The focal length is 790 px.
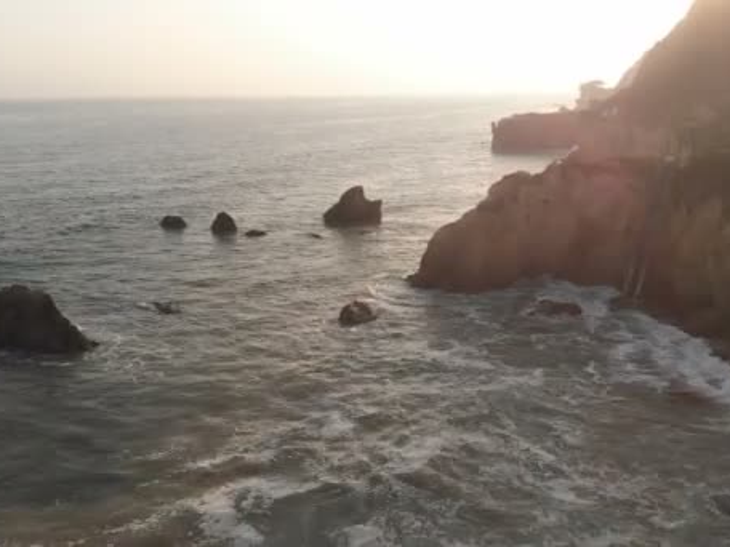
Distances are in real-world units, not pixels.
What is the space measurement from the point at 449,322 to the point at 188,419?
18.3 m

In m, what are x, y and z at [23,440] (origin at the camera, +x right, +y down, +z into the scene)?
(-13.75, 6.73, 31.75)

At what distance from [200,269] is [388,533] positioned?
39204 mm

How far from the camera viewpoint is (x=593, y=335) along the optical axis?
4296 centimetres

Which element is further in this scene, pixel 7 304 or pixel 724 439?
pixel 7 304

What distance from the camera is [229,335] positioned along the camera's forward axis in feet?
147

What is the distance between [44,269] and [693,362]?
150ft

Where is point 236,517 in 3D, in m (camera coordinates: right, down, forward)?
(-4.16, 7.88, 25.49)

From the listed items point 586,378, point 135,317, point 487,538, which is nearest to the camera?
point 487,538

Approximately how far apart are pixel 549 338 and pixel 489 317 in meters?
4.98

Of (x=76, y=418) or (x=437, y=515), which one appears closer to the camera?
(x=437, y=515)

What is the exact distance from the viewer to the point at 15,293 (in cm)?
4284

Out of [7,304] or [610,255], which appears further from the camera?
[610,255]

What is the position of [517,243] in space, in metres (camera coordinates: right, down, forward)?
(10.27, -1.99, 53.08)

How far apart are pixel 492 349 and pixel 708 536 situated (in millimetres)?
18313

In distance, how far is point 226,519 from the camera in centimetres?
2537

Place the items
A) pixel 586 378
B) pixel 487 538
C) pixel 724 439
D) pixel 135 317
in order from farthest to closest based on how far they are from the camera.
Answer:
pixel 135 317
pixel 586 378
pixel 724 439
pixel 487 538

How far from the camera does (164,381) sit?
3786 cm

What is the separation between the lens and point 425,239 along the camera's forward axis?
71011 mm

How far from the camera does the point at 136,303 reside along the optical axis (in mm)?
50908

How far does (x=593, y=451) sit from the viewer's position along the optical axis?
1169 inches

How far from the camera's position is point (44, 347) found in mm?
41591

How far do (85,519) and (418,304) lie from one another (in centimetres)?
2827
